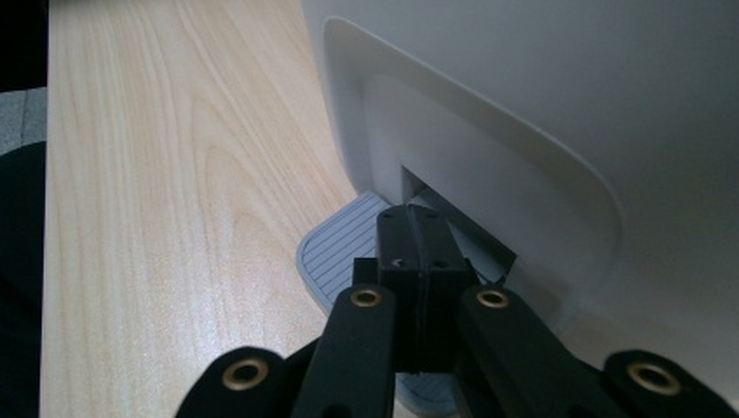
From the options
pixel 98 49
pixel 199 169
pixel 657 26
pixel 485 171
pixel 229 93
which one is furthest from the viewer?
pixel 98 49

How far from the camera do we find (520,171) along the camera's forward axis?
7.0 cm

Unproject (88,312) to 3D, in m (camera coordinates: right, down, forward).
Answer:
(-0.092, 0.034, 0.123)

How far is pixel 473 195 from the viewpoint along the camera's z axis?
89 millimetres

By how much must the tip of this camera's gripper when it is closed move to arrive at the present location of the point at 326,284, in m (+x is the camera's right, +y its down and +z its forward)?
(-0.020, 0.013, -0.016)

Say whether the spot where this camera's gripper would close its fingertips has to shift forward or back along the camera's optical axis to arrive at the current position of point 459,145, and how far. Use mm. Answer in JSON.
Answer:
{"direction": "back", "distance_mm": 31}

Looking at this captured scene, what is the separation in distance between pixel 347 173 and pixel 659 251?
0.303 ft

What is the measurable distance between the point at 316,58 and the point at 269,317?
0.257 feet

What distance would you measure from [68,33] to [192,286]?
221 millimetres

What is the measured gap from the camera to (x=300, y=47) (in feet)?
0.694

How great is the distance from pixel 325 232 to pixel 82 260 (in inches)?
3.61

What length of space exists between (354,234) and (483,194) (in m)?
0.038

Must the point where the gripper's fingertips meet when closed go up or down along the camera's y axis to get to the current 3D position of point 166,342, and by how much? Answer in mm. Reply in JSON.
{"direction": "down", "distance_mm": 35}

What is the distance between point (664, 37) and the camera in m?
0.035

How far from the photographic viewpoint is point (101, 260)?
0.135 m

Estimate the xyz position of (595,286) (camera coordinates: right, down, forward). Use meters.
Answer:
(0.041, 0.014, 0.068)

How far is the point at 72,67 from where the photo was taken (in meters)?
0.215

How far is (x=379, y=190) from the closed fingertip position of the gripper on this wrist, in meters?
0.020

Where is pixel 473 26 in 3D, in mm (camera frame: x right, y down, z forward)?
(14, -24, 51)

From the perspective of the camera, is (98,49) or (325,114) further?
(98,49)

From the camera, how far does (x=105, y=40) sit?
23.1 centimetres

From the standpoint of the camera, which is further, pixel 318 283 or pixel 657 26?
pixel 318 283

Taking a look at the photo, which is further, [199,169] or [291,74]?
[291,74]

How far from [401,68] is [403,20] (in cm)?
1.5

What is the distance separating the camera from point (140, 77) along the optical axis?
0.671 ft

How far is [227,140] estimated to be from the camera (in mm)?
170

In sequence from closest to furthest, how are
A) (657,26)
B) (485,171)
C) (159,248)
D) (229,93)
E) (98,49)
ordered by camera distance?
(657,26)
(485,171)
(159,248)
(229,93)
(98,49)
